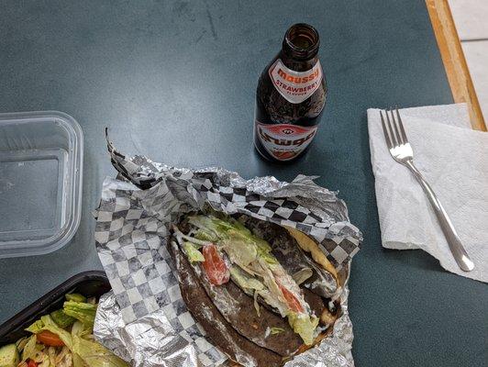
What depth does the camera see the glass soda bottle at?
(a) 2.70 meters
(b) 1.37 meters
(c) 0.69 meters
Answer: c
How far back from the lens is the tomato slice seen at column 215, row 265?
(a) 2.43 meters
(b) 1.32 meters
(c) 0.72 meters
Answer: c
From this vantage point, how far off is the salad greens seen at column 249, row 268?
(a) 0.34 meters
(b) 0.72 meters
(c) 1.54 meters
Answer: b
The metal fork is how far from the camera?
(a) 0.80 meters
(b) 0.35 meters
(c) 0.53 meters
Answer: a
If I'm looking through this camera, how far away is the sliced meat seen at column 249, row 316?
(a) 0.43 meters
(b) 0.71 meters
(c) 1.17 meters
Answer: b
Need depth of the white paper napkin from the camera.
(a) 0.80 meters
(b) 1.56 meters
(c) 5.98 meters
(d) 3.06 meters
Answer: a
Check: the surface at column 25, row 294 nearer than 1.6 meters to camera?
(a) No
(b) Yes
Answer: b
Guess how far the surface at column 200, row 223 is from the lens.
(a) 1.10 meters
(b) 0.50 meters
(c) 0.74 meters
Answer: c
